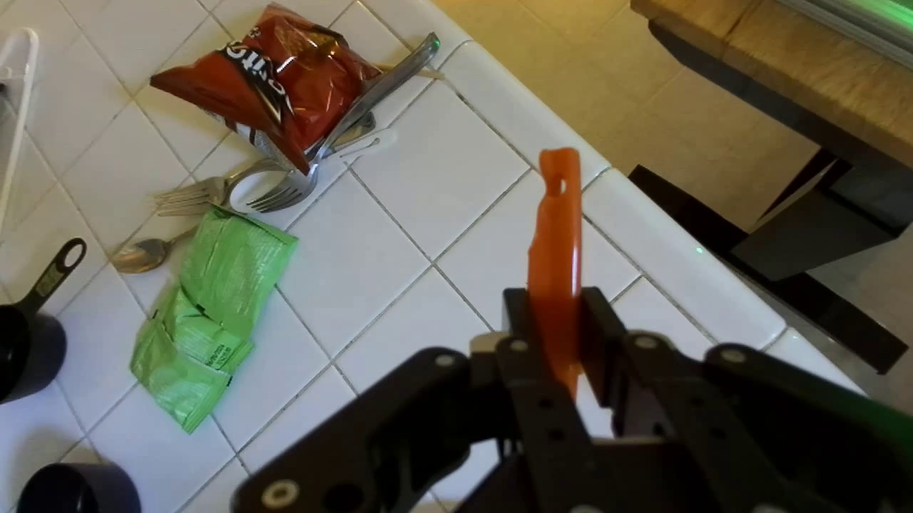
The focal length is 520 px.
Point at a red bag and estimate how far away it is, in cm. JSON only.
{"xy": [284, 85], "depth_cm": 42.6}
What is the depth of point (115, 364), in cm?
47.8
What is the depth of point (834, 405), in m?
0.103
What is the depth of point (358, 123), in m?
0.442
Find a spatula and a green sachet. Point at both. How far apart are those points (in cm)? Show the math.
Spatula: pixel (558, 250), depth ≈ 15.7 cm
Green sachet: pixel (211, 328), depth ≈ 43.1 cm
Gap across the image ≈ 24.1 cm
Depth gap = 43.1 - 15.7 = 27.4 cm
Straight-line distance = sqrt(gap across the image^2 + depth gap^2) = sqrt(24.1^2 + 27.4^2) = 36.5 cm
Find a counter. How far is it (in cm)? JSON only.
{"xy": [356, 250], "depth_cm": 42.8}
